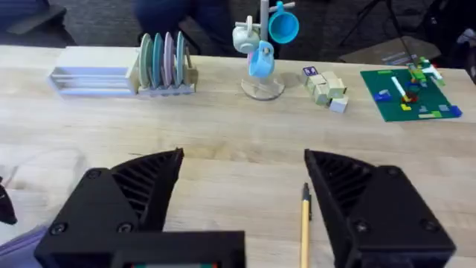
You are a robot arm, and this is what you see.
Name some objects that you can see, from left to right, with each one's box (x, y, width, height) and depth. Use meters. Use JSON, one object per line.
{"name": "pastel plate", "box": [138, 34, 14, 54], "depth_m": 0.587}
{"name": "pastel plate", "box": [152, 33, 12, 55], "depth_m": 0.564}
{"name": "pastel plate", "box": [164, 32, 10, 54], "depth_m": 0.561}
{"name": "pastel plate", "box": [176, 31, 8, 55], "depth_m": 0.567}
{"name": "white mug", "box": [232, 16, 28, 38], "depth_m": 0.530}
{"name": "blue mug", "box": [248, 40, 26, 38], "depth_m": 0.526}
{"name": "blue mug", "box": [268, 1, 32, 43], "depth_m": 0.532}
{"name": "yellow pen", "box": [300, 183, 12, 85], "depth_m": 0.442}
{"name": "lego brick", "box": [303, 66, 15, 11], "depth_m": 0.633}
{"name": "lego brick", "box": [321, 71, 17, 9], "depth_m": 0.608}
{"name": "lego brick", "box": [327, 78, 19, 20], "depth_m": 0.556}
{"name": "lego brick", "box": [329, 95, 20, 18], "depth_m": 0.575}
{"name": "cardboard box", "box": [339, 36, 102, 30], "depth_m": 1.625}
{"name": "green lego baseplate", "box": [361, 69, 96, 52], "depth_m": 0.599}
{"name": "lego brick", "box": [450, 105, 13, 12], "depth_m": 0.584}

